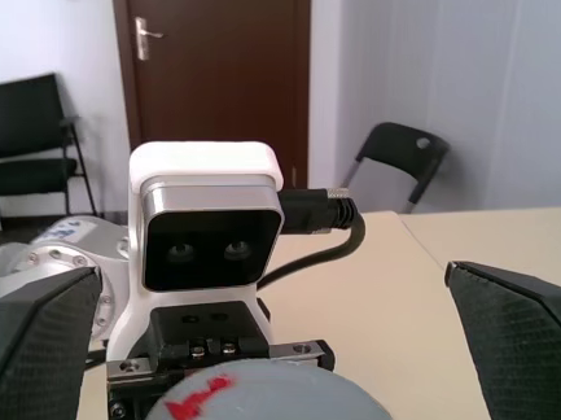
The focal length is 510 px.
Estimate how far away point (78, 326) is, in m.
0.089
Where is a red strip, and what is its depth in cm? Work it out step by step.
Pixel: (188, 410)
Opposite edges: (171, 415), (233, 383)
Size in the image = √((233 - 171)² + (415 - 383)²) = 70 px
Physical size ≈ 1.2 cm
Depth = focal length × physical size / size in the image = 510 × 1.2 / 70 = 8.7 cm
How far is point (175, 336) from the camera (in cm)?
16.5
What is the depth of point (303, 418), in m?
0.084
